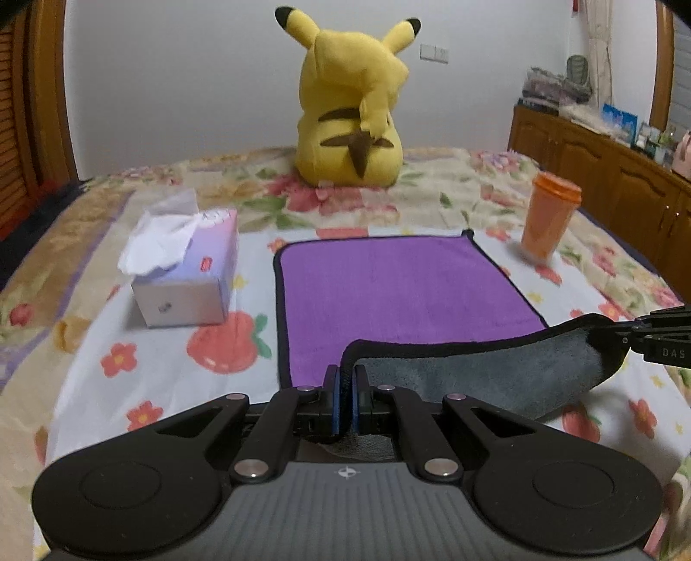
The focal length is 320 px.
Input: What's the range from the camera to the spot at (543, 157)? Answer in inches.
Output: 55.4 inches
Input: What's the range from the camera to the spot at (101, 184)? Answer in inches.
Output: 23.2 inches
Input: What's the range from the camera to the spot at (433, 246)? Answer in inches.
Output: 17.1 inches
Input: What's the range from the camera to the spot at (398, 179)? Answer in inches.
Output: 28.1 inches
